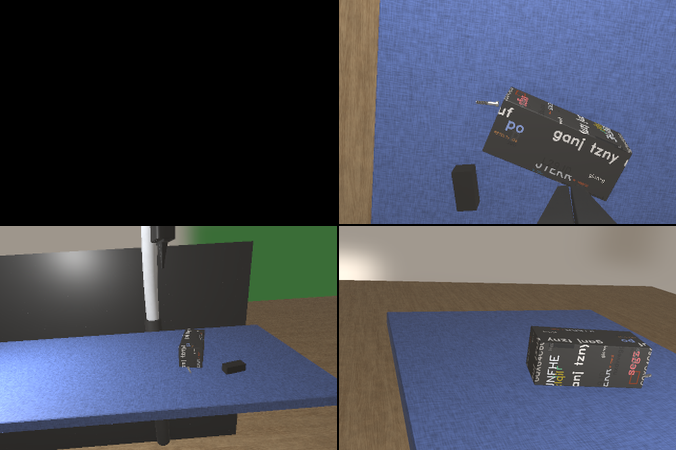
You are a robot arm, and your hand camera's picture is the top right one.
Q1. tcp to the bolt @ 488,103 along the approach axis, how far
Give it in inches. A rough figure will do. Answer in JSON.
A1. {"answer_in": 11}

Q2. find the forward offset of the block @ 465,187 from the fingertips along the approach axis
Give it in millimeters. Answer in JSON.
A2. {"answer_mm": 260}

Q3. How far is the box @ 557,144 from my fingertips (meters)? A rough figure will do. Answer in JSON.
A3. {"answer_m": 0.23}

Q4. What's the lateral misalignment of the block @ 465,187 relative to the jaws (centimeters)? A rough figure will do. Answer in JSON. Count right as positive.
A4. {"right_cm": -12}

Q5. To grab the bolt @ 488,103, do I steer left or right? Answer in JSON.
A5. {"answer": "left"}

